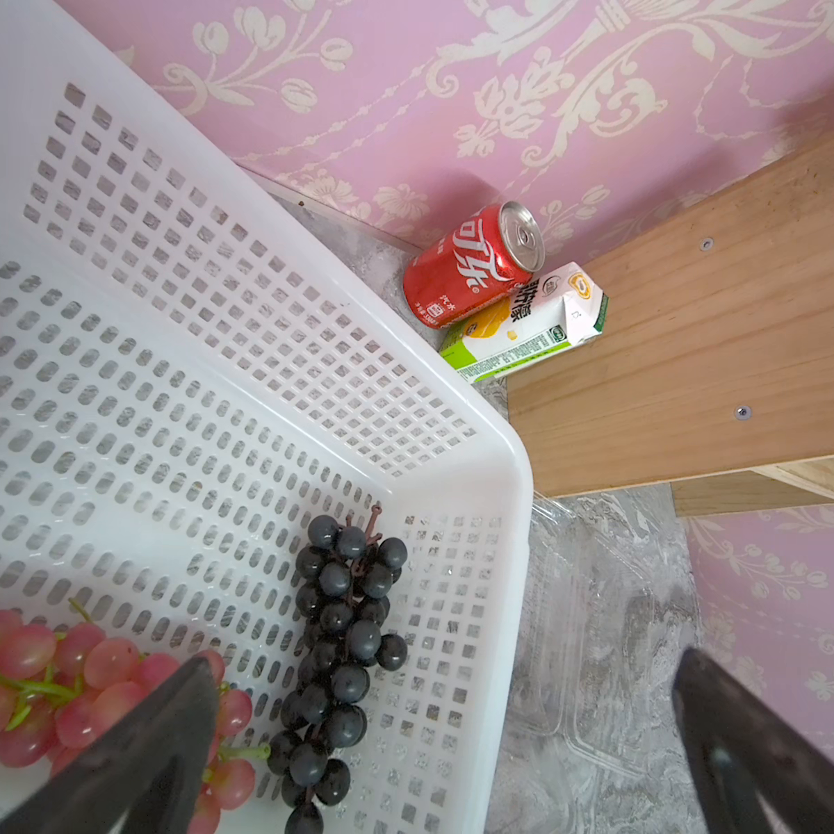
Give the along-axis distance from the fingertip plane to the white basket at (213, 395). (in inches) A rough figure will do. Answer in JSON.
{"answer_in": 8}
Side of the white basket with respect to the end effector: left or right? Answer in JSON.
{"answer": "left"}
Tell me whether the red cola can is left or right of the end effector. Answer in JSON.
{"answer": "right"}
Is the pointing axis of your fingers within 1in of the white-and-green carton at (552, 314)? Answer in JSON.
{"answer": false}
How much does the wrist need to advance for the fingertips to be even with the white-and-green carton (inches)? A rough figure will do. Answer in JSON.
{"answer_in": 11}
